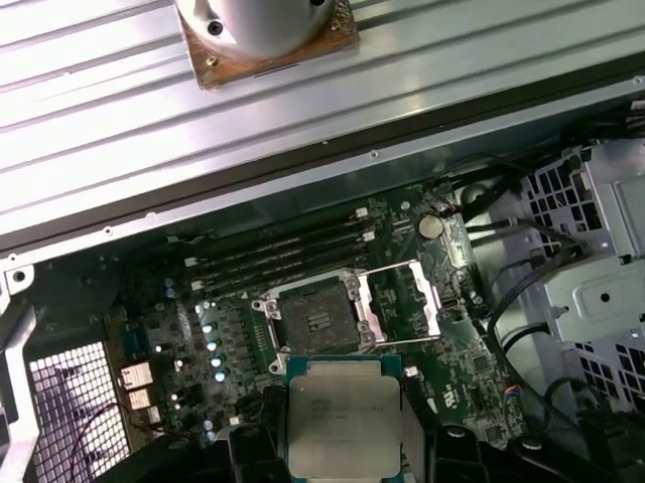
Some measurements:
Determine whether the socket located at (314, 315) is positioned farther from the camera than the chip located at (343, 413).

yep

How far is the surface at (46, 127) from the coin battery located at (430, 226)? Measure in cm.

roughly 36.9 centimeters

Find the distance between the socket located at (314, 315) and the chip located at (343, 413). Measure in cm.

roughly 18.8 centimeters

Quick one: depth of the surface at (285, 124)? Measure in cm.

roughly 37.4 centimeters

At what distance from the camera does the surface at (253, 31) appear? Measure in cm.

roughly 33.4 centimeters

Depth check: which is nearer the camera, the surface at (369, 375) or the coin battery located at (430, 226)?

the surface at (369, 375)

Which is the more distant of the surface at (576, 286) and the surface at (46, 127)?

the surface at (46, 127)

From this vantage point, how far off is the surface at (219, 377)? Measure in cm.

roughly 33.2 centimeters

